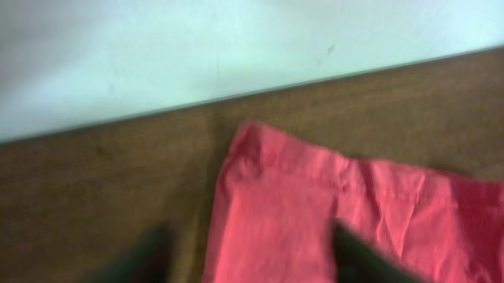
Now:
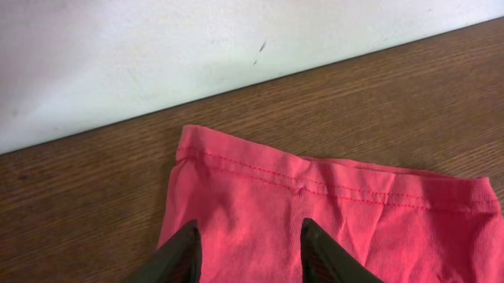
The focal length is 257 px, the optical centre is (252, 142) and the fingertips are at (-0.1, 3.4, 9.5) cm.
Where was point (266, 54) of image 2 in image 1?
[331, 56]
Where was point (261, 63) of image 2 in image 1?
[324, 63]
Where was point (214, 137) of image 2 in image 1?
[271, 134]
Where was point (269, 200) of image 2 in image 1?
[317, 195]
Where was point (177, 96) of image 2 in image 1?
[244, 87]
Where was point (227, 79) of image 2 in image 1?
[291, 76]
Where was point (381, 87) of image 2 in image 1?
[425, 96]
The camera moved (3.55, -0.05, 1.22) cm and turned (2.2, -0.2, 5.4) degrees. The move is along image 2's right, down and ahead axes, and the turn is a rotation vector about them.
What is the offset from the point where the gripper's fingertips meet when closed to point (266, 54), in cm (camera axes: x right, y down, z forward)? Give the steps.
Match in image 1: (331, 56)
Lens distortion: small
Without the rotation = (331, 56) rotated by (-2.2, 0.2, -5.4) degrees = (323, 60)
Disparity in x = 323 - 266 = 57 px
Pixels from centre = 323 - 252 = 71 px
Depth = (focal length * move right - pixels from centre * move ahead) / disparity = (257 * 3.55 - 71 * 1.22) / 57 = (912.35 - 86.62) / 57 = 825.73 / 57 = 14.5 cm
Right of the camera = (x - centre x) * depth / focal length = (266 - 252) * 14.5 / 257 = 0.8 cm
Down from the camera = (y - centre y) * depth / focal length = (54 - 142) * 14.5 / 257 = -5.0 cm
Offset = (right, down, depth) - fingertips = (0.8, -5.0, 14.5) - (-0.1, 3.4, 9.5) = (0.9, -8.4, 5.0) cm
Is that point where the fingertips would close? no
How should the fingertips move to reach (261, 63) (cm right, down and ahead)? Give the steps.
Match in image 1: (324, 63)
Lens distortion: small
Without the rotation = (324, 63) rotated by (-2.2, 0.2, -5.4) degrees = (317, 67)
Disparity in x = 317 - 261 = 56 px
Pixels from centre = 317 - 252 = 65 px
Depth = (focal length * move right - pixels from centre * move ahead) / disparity = (257 * 3.55 - 65 * 1.22) / 56 = (912.35 - 79.3) / 56 = 833.05 / 56 = 14.9 cm
Right of the camera = (x - centre x) * depth / focal length = (261 - 252) * 14.9 / 257 = 0.5 cm
Down from the camera = (y - centre y) * depth / focal length = (63 - 142) * 14.9 / 257 = -4.6 cm
Offset = (right, down, depth) - fingertips = (0.5, -4.6, 14.9) - (-0.1, 3.4, 9.5) = (0.6, -8.0, 5.4) cm
Is that point where the fingertips would close? no
